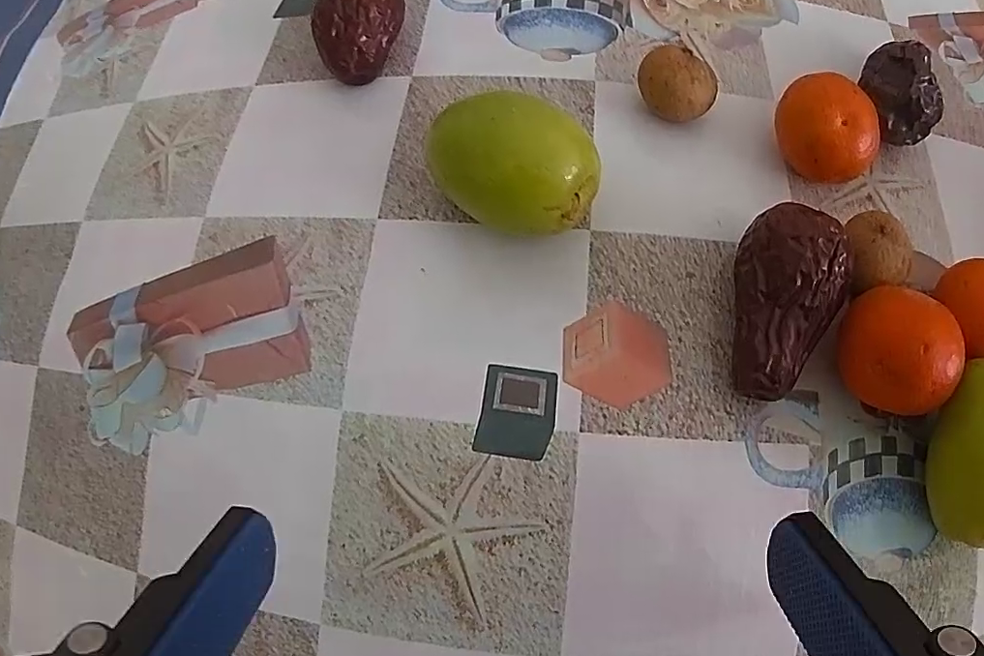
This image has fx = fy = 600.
Determine whether the green fruit at pixel <508, 156> is narrower than 1 inch.
Answer: No
What's the camera depth reading for the small brown fruit at pixel <675, 82>? Measure in inches. Leave out the unit.
Answer: 6.7
Tell me which of the green fruit at pixel <508, 156> and the dark brown wrinkled fruit at pixel <358, 12> is more distant from the lens.
Answer: dark brown wrinkled fruit
